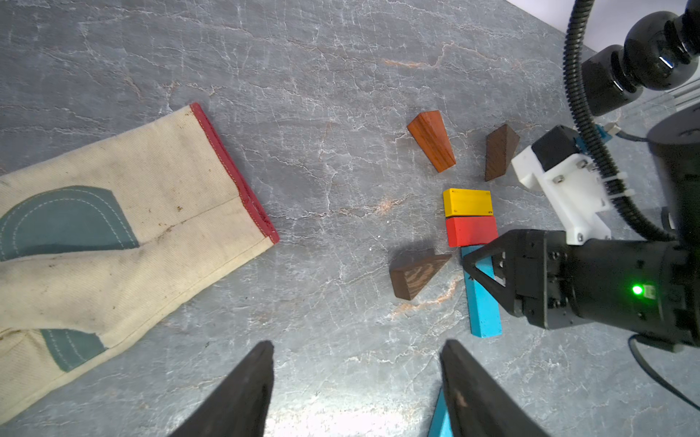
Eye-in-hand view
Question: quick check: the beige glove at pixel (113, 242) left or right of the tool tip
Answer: left

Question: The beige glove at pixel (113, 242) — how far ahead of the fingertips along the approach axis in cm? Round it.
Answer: 9 cm

